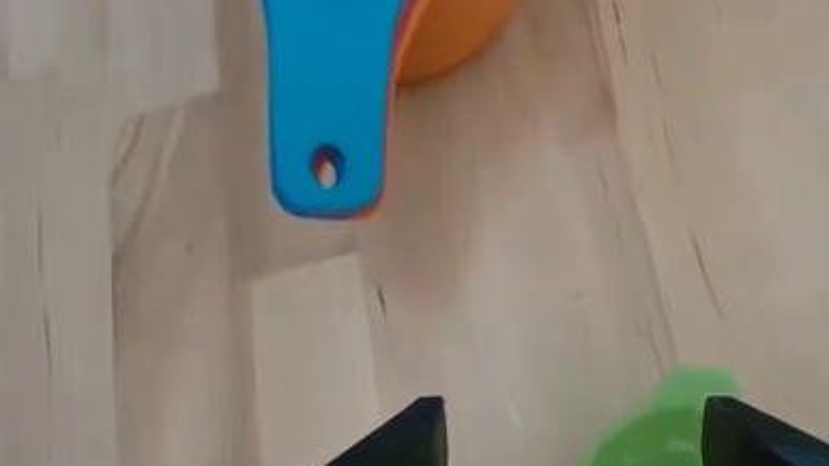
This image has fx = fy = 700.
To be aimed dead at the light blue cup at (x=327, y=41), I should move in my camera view up.
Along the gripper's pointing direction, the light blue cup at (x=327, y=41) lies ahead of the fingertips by 3.9 inches.
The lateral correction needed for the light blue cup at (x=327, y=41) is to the left.
